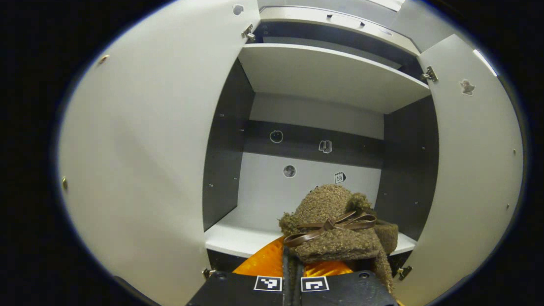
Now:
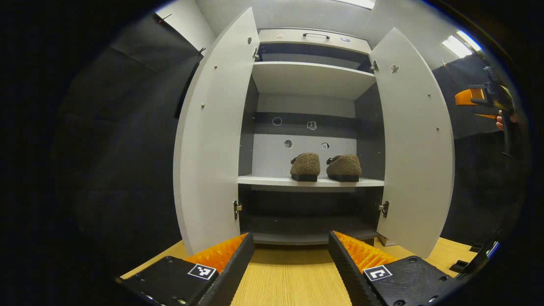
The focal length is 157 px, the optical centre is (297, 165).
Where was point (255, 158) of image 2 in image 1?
[241, 190]
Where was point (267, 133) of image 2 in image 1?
[261, 154]
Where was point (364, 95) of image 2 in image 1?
[402, 110]
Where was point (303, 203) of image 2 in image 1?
hidden
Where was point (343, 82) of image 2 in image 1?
[381, 89]
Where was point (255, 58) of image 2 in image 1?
[248, 38]
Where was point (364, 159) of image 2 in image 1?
[390, 201]
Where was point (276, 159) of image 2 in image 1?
[271, 194]
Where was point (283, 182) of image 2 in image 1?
hidden
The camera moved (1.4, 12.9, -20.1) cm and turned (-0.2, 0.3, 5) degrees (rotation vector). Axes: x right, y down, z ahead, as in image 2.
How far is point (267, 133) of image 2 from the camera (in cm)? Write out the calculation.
Same point in image 1: (261, 154)
Lens distortion: too large to triangulate
Estimated depth ≈ 69.3 cm
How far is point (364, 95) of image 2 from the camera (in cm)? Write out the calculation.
Same point in image 1: (402, 110)
Lens distortion: too large to triangulate
Estimated depth ≈ 57.8 cm
